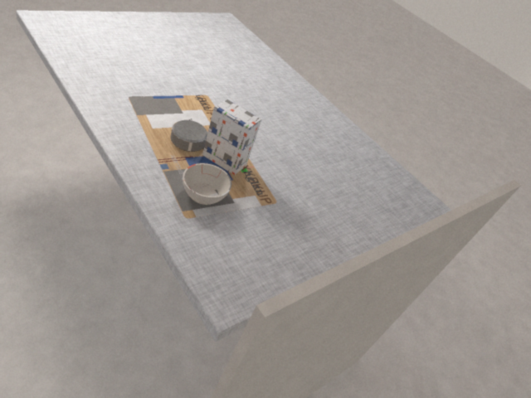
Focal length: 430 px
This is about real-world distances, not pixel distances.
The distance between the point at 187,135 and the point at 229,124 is 0.123 m.
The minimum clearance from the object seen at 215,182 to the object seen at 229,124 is 0.053 m.
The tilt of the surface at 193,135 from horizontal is 1 degree.
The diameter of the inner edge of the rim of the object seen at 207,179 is 0.097 m.
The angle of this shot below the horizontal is 41 degrees.
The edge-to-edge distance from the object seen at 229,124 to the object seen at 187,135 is 0.011 m.
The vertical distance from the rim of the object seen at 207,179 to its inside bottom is 0.039 m.
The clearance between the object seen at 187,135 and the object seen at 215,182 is 0.087 m.
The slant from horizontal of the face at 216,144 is 90 degrees.
